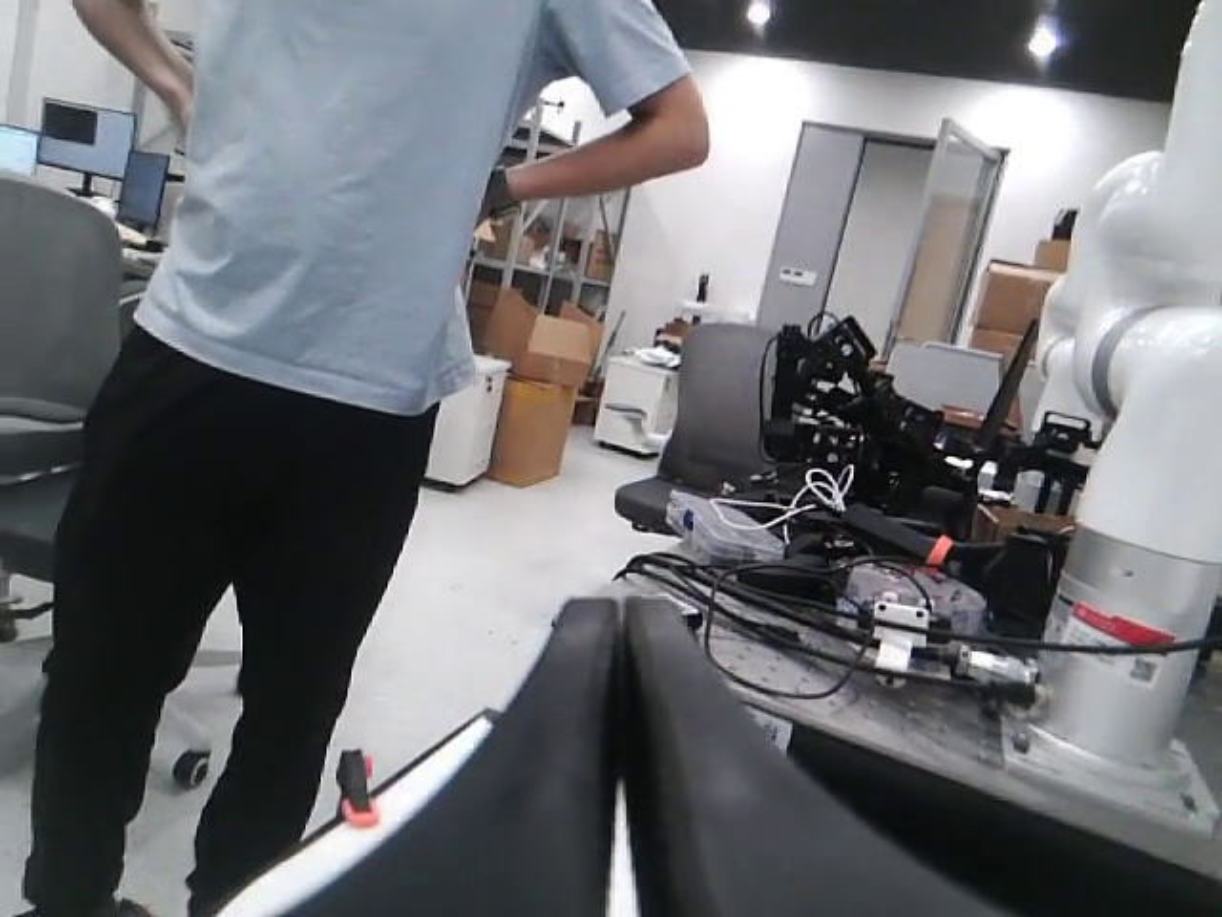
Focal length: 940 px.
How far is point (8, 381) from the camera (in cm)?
167.3
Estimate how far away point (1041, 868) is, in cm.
57.1
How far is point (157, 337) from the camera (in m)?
0.927
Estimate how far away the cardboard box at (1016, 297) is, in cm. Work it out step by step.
Real size ≈ 22.8 cm
Edges: (1009, 332), (1024, 265)
Size in pixels = √((1024 − 1009)² + (332 − 265)²) = 69 px
Distance from the camera = focal length × real size ÷ size in pixels = 940 × 22.8 ÷ 69 = 310.6 cm
